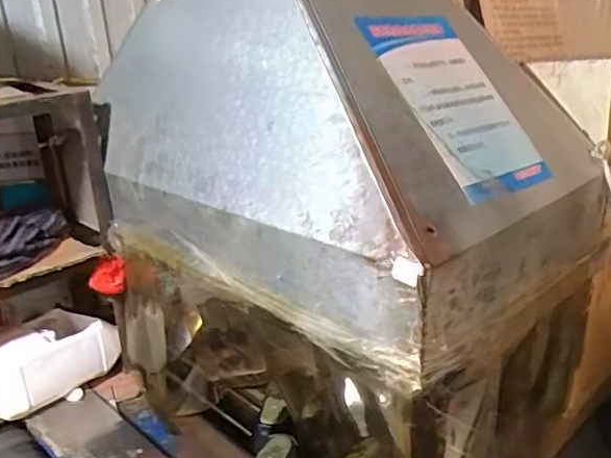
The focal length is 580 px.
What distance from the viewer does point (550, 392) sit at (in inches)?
40.63

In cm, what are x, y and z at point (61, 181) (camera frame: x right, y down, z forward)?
(-48.4, -9.3, 117.0)

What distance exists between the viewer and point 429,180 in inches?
27.19

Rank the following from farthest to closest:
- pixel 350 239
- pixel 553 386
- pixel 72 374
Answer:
1. pixel 72 374
2. pixel 553 386
3. pixel 350 239

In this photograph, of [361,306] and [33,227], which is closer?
[361,306]

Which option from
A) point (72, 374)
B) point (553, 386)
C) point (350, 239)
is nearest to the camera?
point (350, 239)

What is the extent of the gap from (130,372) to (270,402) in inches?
12.85

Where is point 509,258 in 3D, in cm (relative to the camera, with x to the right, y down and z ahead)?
(26.6, 3.9, 75.0)

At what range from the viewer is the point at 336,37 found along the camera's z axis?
76.1cm

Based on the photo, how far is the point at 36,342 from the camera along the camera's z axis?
3.561 ft

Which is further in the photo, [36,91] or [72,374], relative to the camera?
[72,374]

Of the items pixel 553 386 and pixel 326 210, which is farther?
pixel 553 386

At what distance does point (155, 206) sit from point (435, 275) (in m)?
0.529

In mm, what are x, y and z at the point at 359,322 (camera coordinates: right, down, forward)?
(68, 117, 719)

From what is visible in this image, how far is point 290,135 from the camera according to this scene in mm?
758

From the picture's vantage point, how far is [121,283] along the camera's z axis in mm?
1103

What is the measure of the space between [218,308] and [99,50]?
0.599 metres

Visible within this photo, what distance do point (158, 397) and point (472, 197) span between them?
2.634ft

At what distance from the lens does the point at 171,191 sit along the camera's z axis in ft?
3.007

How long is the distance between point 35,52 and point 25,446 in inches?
29.01

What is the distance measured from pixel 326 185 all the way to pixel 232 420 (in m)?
0.684

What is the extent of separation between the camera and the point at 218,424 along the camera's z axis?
1181 mm

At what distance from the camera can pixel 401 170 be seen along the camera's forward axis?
0.677 metres
